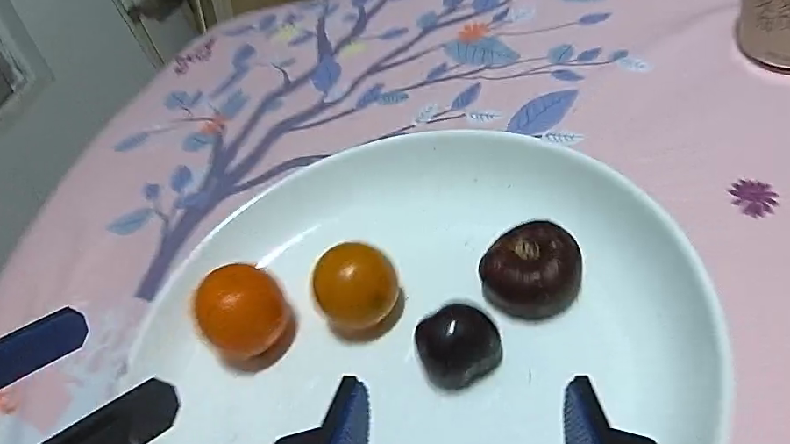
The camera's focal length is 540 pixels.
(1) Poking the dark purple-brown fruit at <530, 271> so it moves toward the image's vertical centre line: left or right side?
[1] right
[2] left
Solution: 1
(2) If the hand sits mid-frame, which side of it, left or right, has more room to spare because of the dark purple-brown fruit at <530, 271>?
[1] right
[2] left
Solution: 2
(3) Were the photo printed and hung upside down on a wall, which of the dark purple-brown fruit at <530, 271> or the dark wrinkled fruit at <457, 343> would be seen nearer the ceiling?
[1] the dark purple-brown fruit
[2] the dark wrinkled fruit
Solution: 2
